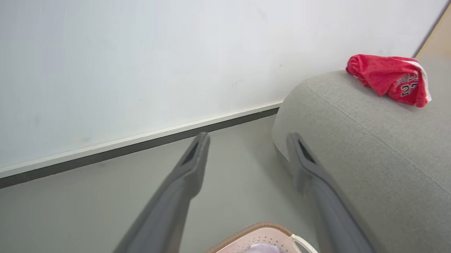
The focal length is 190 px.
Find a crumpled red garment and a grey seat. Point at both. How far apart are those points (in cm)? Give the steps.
Crumpled red garment: pixel (392, 78), depth ≈ 41.1 cm
Grey seat: pixel (384, 161), depth ≈ 36.7 cm
Offset across the image ≈ 18.2 cm
Depth offset = 41.1 - 36.7 = 4.4 cm
Straight-line distance = √(offset across the image² + depth offset²) = √(18.2² + 4.4²) = 18.7 cm
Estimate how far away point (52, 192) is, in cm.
52.3
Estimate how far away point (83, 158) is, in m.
0.59
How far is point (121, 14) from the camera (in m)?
0.42
